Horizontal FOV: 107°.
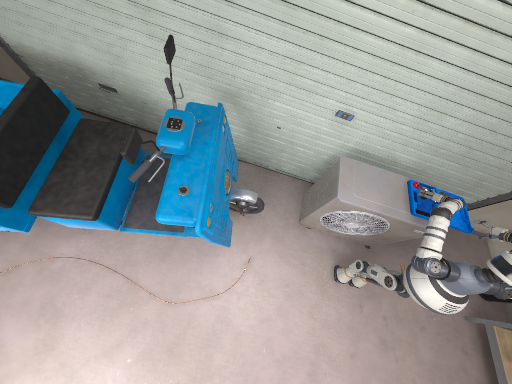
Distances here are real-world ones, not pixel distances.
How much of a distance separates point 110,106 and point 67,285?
1.760 meters

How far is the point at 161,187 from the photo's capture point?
1.712m

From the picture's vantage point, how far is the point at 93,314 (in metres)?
1.516

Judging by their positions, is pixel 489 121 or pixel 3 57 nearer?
pixel 489 121

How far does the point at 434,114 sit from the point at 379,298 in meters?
1.766

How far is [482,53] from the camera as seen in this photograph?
3.181 feet

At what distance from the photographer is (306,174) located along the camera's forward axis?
2.264 meters

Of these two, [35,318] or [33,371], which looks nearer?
[33,371]

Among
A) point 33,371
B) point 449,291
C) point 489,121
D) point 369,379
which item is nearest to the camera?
point 449,291

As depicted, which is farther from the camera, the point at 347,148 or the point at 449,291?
the point at 347,148

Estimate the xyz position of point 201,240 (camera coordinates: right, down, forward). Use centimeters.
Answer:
(-53.9, 48.0, 188.3)

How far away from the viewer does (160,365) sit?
1.467 m

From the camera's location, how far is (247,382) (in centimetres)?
151.9

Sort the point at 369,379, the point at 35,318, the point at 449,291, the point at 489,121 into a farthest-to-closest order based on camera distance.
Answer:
the point at 369,379 → the point at 35,318 → the point at 489,121 → the point at 449,291

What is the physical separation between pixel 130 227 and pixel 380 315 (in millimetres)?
2478

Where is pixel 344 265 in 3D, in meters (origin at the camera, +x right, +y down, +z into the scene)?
(0.950, 0.789, 2.043)

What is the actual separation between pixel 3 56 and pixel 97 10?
1634 mm

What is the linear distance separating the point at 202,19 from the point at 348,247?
2.358 metres

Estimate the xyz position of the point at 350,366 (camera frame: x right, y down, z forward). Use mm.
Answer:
(838, 1547, 1688)

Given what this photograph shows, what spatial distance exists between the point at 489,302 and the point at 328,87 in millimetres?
3065

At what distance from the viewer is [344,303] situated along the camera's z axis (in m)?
1.890

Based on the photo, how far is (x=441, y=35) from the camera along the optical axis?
3.090 feet

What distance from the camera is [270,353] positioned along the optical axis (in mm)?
1621
